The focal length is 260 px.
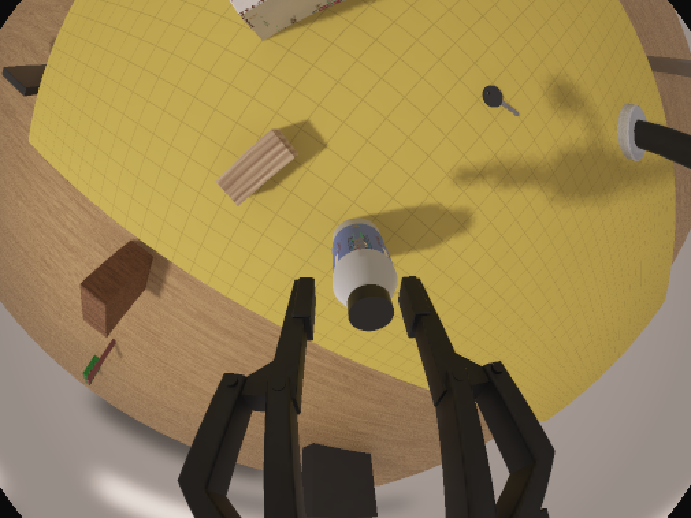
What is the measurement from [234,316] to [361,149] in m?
1.435

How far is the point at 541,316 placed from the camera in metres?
0.340

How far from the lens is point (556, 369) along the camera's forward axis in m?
0.453

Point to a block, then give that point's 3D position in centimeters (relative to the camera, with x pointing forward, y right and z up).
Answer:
[256,166], at (18.8, -7.1, 7.4)

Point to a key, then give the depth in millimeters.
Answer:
[496,99], 184 millimeters

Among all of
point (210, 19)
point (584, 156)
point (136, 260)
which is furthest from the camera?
point (136, 260)

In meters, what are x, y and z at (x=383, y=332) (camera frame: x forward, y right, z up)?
(0.324, 0.050, -0.096)

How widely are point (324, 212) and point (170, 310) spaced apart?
163.3 cm

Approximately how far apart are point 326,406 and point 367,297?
218.8 cm

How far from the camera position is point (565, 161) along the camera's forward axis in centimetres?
21.6

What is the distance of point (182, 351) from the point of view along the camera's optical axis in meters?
1.573

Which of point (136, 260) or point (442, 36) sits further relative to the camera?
point (136, 260)

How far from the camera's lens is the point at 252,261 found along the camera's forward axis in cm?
26.3

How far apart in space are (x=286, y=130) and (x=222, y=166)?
0.069 meters

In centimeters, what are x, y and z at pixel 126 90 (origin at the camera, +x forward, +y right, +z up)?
(15.6, -22.7, 17.4)

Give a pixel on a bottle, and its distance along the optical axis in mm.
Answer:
(363, 274), 171 mm

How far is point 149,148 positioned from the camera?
19.2 centimetres

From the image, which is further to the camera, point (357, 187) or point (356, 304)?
point (357, 187)

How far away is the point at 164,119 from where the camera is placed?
181 millimetres

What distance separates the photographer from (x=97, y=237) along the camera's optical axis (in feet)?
3.562
